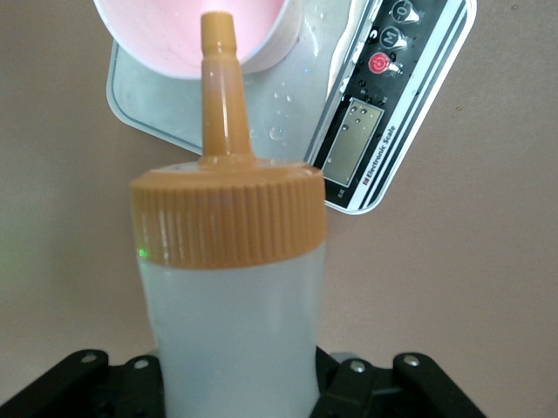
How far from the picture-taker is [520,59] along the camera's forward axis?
20.2 cm

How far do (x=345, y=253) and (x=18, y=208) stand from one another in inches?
12.25

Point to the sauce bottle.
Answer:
(231, 296)

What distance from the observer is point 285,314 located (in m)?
0.256

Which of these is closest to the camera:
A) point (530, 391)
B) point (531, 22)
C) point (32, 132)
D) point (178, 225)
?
point (178, 225)

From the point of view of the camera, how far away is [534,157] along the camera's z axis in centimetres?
21.7

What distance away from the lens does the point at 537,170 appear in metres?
0.219

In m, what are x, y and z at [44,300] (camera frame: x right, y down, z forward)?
(-0.252, 0.096, 0.356)

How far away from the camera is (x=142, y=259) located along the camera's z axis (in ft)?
0.278

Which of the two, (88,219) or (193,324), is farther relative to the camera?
(88,219)

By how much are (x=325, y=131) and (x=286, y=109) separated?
3.0 cm

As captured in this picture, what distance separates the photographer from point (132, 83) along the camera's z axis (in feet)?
0.724

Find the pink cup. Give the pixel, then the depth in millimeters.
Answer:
[188, 34], 159 millimeters

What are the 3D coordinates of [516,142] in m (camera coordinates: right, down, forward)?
(0.152, -0.044, 0.216)

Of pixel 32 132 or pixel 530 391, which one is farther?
pixel 32 132

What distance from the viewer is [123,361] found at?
359mm

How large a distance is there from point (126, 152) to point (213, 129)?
13.3cm

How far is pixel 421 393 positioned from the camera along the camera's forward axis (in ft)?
0.293

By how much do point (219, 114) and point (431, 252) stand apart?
0.595 ft
